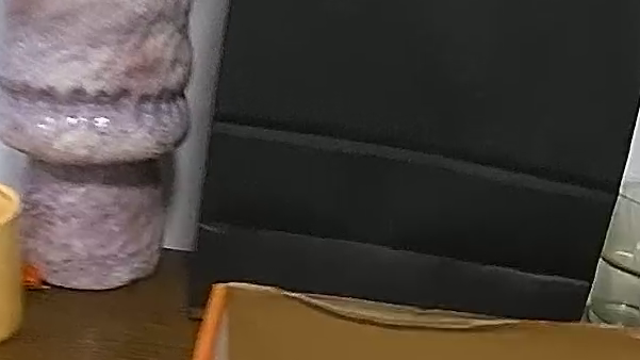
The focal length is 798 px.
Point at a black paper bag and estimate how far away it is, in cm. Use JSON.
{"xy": [437, 65], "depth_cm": 45.5}
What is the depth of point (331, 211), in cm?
48.4
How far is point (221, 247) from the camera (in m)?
0.487
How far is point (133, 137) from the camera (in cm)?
46.5
